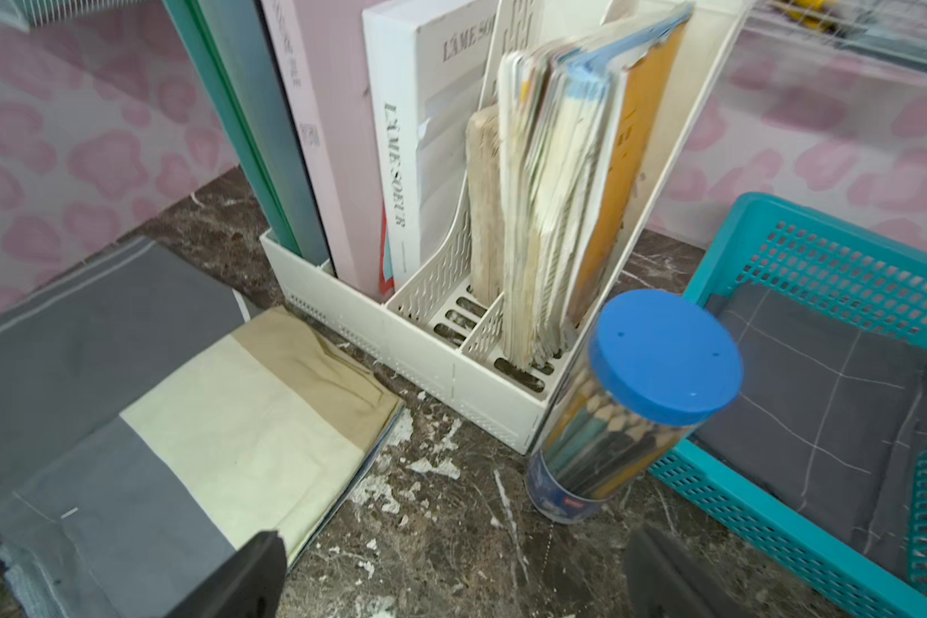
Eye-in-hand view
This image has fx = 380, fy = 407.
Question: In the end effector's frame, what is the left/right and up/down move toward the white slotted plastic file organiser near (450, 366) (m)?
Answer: 0.003 left and 0.081 down

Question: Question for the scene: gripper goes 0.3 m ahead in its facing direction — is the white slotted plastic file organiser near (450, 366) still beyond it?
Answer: No

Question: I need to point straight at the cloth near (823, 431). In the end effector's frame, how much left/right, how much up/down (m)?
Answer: 0.328 right and 0.130 down

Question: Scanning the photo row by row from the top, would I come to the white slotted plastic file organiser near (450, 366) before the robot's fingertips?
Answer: Yes

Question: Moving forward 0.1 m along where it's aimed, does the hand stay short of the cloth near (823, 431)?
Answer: Yes

